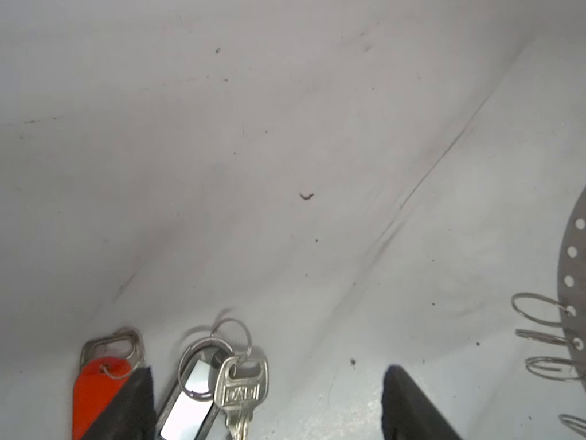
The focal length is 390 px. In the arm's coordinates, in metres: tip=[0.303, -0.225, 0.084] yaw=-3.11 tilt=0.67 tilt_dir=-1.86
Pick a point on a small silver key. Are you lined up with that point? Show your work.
Small silver key: pixel (239, 391)
Going straight down, the gripper lands at: (222, 327)
Gap right in the image ≈ 0.008 m
Gap up in the image ≈ -0.024 m
Image right, in the arm's axes = (cos(yaw), sin(yaw)) = (cos(-3.11), sin(-3.11)) = (-1.000, -0.032)
Image up, in the arm's axes = (-sin(yaw), cos(yaw)) = (0.032, -1.000)
Move = gap right × image right + gap up × image up = 0.008 × (-1.000, -0.032) + (-0.024) × (0.032, -1.000) = (-0.009, 0.024) m
Target = tip + move = (0.303, -0.225) + (-0.009, 0.024) = (0.294, -0.201) m
Length of the move = √((-0.009)² + 0.024²) = 0.026 m
Lined up (within 0.02 m)? 0.026 ≥ 0.02, so no
